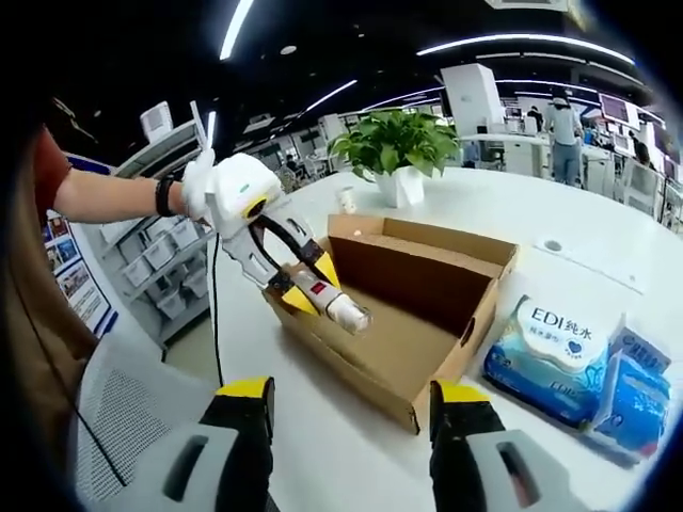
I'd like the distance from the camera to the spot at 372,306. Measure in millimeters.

340 millimeters

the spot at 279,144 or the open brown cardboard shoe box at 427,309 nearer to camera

the open brown cardboard shoe box at 427,309

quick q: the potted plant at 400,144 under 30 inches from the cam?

yes

